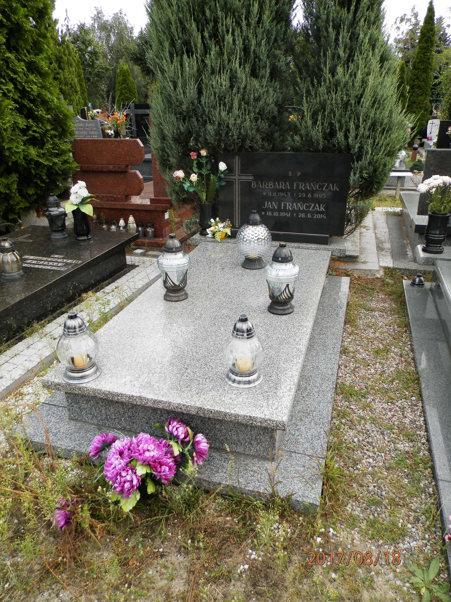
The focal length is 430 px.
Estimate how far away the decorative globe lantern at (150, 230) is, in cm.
429.8
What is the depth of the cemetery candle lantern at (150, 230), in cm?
429.8
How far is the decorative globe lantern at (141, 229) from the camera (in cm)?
431.2
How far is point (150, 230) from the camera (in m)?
4.25
